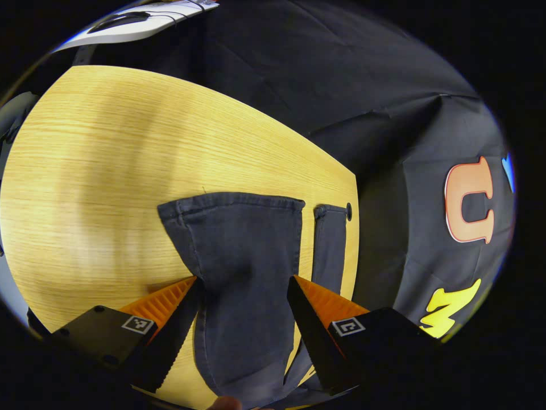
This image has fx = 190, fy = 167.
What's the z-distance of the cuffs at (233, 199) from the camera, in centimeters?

The cuffs at (233, 199) sits about 16.3 cm away.

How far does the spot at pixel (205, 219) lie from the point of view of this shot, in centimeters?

I'd estimate 13.9 cm.

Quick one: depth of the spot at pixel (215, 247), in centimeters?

Roughly 14.4 cm from the viewpoint.

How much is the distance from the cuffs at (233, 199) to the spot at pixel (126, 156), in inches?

4.0 in or so.

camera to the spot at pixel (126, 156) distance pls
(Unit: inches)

The camera is 3.8 in from the spot at pixel (126, 156).

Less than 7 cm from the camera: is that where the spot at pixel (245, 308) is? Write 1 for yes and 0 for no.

0

